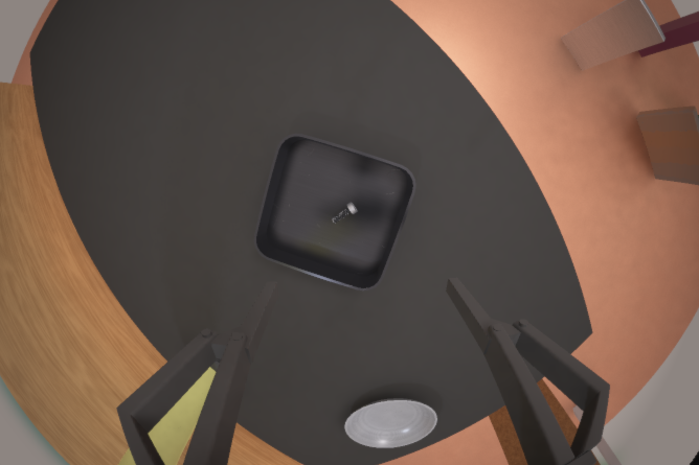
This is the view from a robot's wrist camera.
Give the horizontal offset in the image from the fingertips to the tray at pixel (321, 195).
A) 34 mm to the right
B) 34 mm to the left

B) 34 mm to the left

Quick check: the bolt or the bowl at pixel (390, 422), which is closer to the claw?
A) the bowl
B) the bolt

B) the bolt

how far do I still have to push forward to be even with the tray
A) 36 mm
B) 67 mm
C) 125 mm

C) 125 mm

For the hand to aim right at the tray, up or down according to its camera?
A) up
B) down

A) up

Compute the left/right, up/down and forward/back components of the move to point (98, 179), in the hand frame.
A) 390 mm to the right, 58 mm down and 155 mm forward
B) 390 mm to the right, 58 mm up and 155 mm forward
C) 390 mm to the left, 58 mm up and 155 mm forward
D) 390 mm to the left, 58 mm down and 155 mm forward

C) 390 mm to the left, 58 mm up and 155 mm forward

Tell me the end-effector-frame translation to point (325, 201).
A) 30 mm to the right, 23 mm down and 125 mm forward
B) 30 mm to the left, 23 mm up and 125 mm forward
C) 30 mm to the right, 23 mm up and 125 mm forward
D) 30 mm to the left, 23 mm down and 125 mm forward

B) 30 mm to the left, 23 mm up and 125 mm forward

